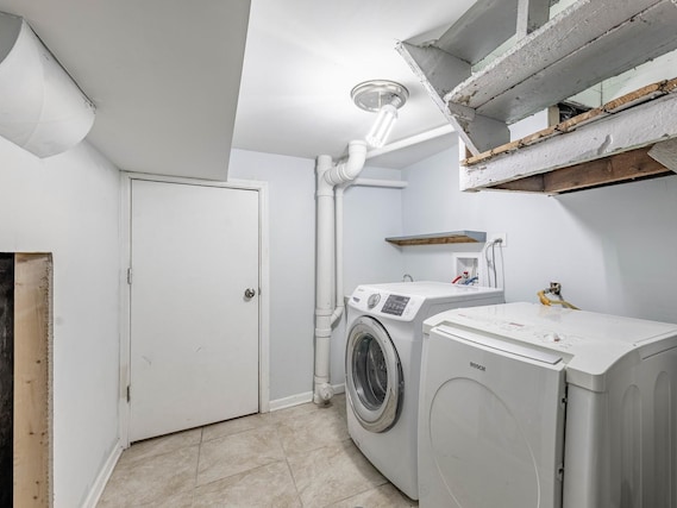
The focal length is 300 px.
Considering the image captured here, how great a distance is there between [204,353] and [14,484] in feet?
4.25

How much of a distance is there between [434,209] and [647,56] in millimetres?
1740

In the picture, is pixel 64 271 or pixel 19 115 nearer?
pixel 19 115

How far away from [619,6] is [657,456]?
1268 mm

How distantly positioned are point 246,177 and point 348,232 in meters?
0.99

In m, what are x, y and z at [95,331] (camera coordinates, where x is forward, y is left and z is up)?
(1.67, 1.27, -0.41)

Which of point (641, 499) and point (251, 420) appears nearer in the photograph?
point (641, 499)

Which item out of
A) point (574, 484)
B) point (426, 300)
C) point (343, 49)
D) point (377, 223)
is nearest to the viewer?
point (574, 484)

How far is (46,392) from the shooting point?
1184 millimetres

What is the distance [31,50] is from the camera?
2.62ft

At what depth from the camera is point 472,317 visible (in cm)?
124

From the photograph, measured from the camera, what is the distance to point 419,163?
2757mm

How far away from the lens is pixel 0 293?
1.00 metres

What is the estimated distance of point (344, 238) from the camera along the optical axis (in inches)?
111

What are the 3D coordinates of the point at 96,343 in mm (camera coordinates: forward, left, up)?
(1680, 1275, -474)

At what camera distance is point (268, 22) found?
1136 millimetres

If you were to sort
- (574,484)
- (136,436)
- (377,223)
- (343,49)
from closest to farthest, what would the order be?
(574,484) < (343,49) < (136,436) < (377,223)

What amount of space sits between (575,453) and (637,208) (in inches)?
44.3

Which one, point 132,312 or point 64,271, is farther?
point 132,312

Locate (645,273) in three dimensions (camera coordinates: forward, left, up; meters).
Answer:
(1.26, -1.34, -0.08)

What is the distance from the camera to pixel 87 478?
1539 mm

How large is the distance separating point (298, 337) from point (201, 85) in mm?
2060

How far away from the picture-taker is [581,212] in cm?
149
